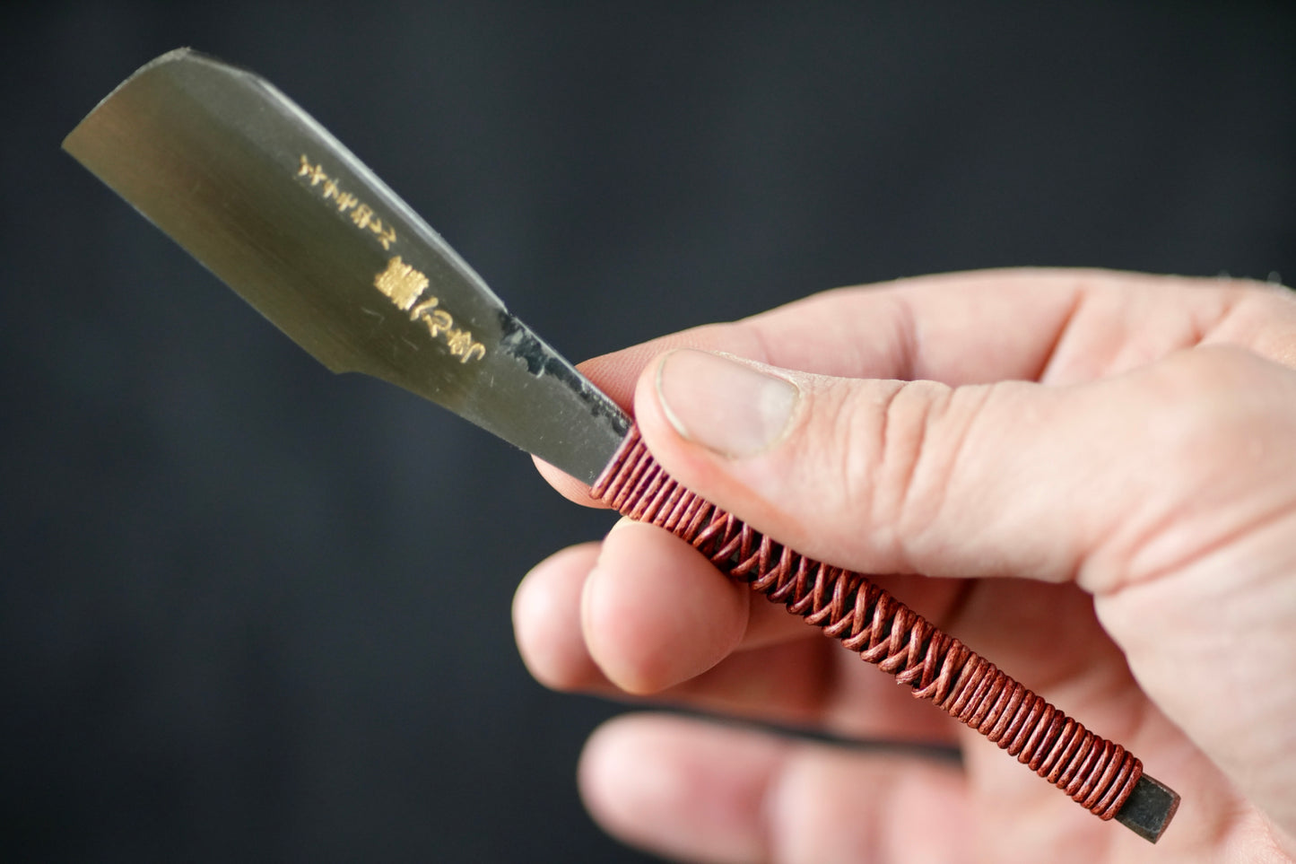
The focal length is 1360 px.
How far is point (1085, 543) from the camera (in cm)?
15.9
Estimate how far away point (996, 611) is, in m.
0.223
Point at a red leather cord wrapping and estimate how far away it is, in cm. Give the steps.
Location: (880, 634)
Opposite edges: (612, 463), (1129, 790)
Size in pixels = sqrt((1129 - 612)**2 + (790 - 463)**2) = 612 px
Physical size ~ 7.6 cm
Distance = focal length * physical size / size in pixels = 1360 * 7.6 / 612 = 16.9 cm
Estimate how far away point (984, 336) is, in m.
0.220
